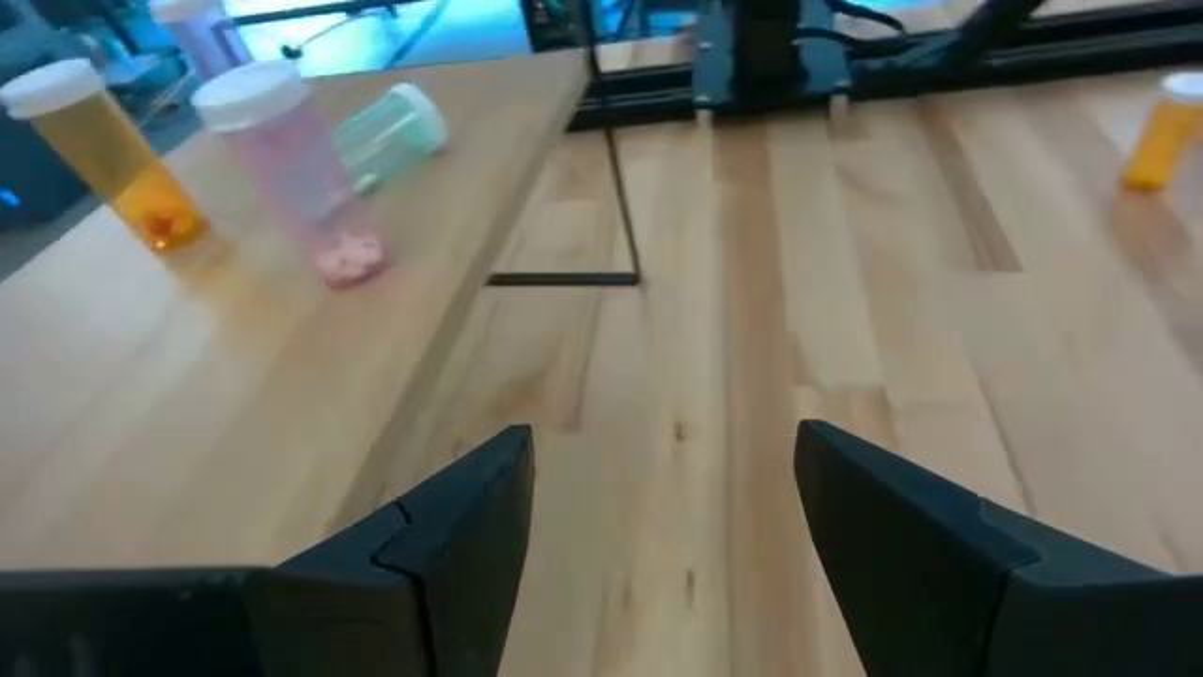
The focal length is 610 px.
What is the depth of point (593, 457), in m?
0.310
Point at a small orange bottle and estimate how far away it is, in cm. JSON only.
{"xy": [1175, 121], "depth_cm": 34.1}
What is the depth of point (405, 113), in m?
0.231
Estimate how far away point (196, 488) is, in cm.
14.4
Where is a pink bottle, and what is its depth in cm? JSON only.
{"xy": [252, 104], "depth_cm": 15.3}
